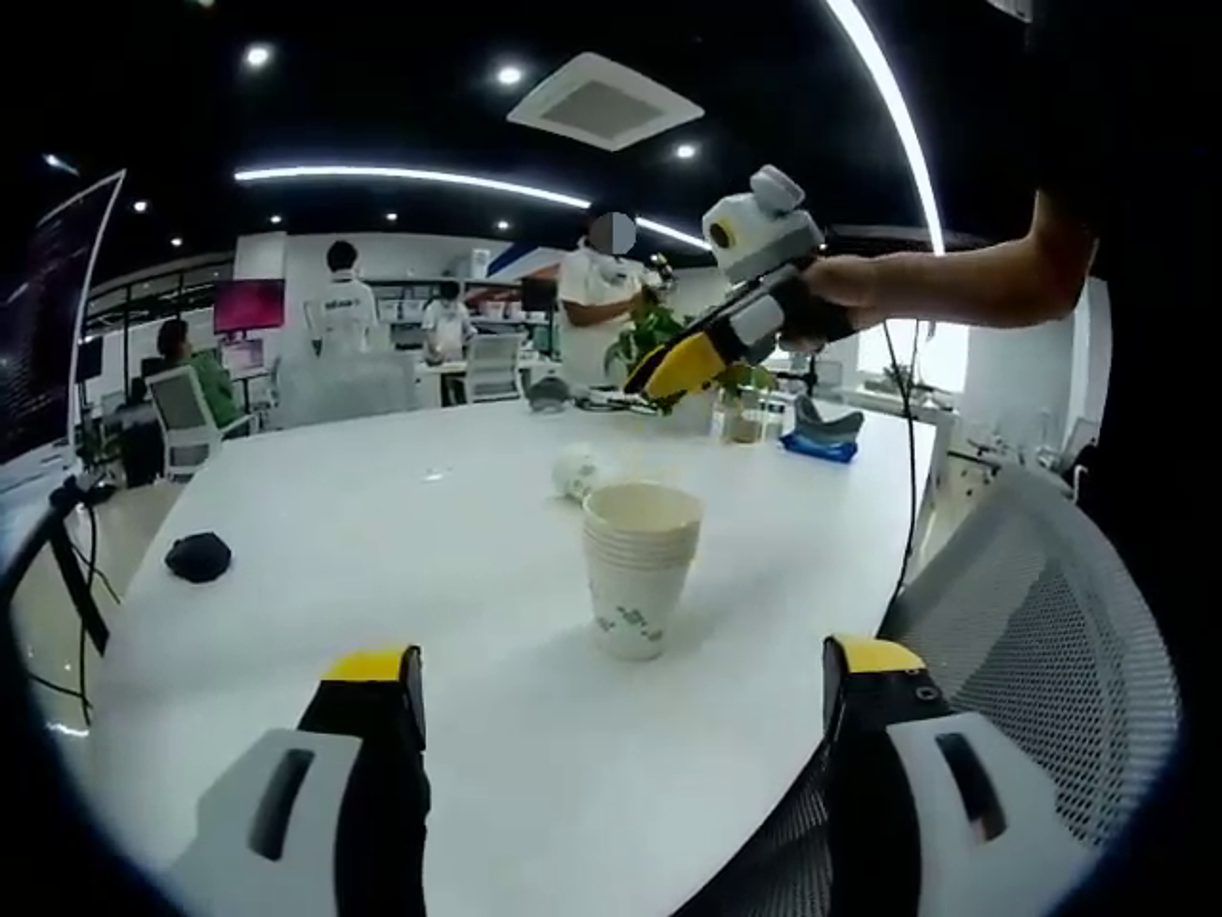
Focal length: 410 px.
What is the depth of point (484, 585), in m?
0.331
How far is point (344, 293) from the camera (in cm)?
181.4
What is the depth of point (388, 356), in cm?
105.8
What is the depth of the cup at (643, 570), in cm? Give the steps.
Real size ≈ 5.9 cm
Endpoints: (589, 568), (686, 573)
Apparent size = √((686 - 589)² + (573 - 568)²) = 97 px
Distance = focal length × real size / apparent size = 410 × 5.9 / 97 = 24.9 cm
